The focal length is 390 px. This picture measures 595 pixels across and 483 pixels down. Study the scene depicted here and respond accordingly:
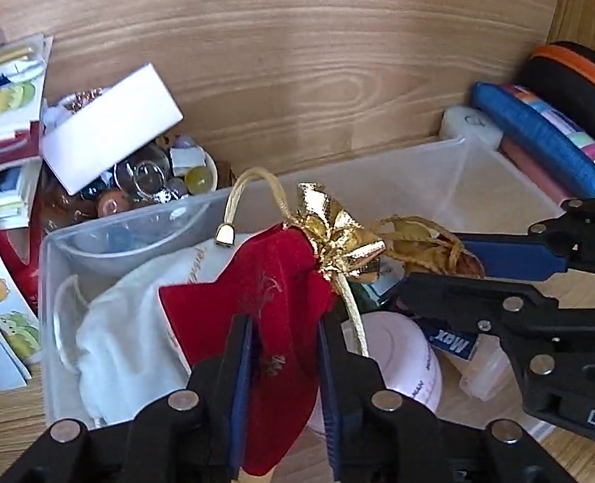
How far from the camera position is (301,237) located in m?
0.125

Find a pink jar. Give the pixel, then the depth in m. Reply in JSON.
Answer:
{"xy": [398, 357], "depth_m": 0.138}

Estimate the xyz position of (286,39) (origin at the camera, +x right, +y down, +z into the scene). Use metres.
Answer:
(-0.007, -0.143, 0.251)

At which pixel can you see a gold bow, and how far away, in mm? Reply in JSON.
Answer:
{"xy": [339, 236], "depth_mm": 129}

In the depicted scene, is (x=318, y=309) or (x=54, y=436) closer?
(x=54, y=436)

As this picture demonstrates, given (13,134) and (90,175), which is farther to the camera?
(90,175)

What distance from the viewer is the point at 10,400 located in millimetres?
162

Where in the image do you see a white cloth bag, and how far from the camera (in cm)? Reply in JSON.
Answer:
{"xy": [121, 332], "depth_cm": 12.9}

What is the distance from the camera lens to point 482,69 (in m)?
0.350

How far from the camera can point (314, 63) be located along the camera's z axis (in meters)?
0.274

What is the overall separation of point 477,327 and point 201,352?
9.3 cm

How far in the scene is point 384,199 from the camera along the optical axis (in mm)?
233

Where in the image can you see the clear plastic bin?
(472, 171)

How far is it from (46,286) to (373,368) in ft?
0.416

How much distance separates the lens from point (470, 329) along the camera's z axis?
0.411ft

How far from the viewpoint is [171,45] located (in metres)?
0.219

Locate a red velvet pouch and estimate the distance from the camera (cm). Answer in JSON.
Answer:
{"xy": [268, 299], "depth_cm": 11.5}

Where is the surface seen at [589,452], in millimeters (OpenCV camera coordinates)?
(173, 126, 158)

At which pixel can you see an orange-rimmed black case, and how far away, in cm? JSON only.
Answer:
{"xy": [588, 102], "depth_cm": 27.9}

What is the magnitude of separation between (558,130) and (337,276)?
0.300 meters

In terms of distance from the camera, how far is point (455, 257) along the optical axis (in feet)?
0.475

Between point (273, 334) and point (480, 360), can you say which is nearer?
point (273, 334)

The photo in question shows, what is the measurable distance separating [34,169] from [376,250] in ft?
0.519
